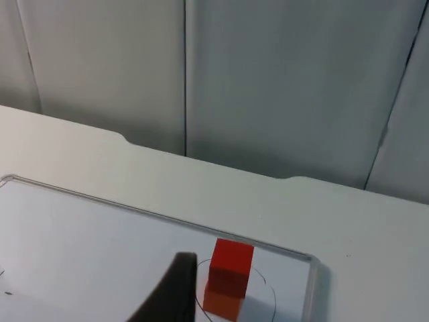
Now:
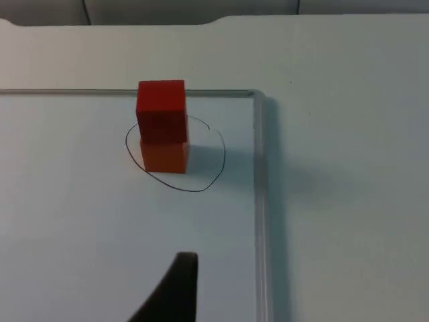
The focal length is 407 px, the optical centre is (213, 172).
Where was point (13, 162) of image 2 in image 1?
[98, 271]
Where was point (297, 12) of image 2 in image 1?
[364, 187]
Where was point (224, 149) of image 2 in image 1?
[275, 307]
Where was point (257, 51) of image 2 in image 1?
[322, 216]
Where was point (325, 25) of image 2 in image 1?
[389, 206]
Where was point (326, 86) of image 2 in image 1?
[379, 267]
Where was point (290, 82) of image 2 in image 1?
[347, 255]
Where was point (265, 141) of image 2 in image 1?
[313, 309]
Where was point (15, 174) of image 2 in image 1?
[97, 283]
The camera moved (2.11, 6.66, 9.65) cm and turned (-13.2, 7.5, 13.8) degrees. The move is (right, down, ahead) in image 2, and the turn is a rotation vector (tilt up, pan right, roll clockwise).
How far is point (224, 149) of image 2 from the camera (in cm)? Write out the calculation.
In image 1: (275, 307)
Lens distortion: small
With the camera's turn undone = (275, 307) rotated by (13.2, -7.5, -13.8) degrees = (238, 197)
Parallax in y = 197 - 149 = 48 px
Pixels from centre = 197 - 172 = 25 px
Depth = (focal length * move down - pixels from centre * move ahead) / parallax = (407 * 6.66 - 25 * 9.65) / 48 = (2710.62 - 241.25) / 48 = 2469.37 / 48 = 51.4 cm
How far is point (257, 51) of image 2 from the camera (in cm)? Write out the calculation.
In image 1: (322, 216)
Lens distortion: small
With the camera's turn undone = (322, 216) rotated by (13.2, -7.5, -13.8) degrees = (263, 102)
Parallax in y = 102 - 51 = 51 px
Pixels from centre = 102 - 172 = -70 px
Depth = (focal length * move down - pixels from centre * move ahead) / parallax = (407 * 6.66 - (-70) * 9.65) / 51 = (2710.62 - (-675.5)) / 51 = 3386.12 / 51 = 66.4 cm
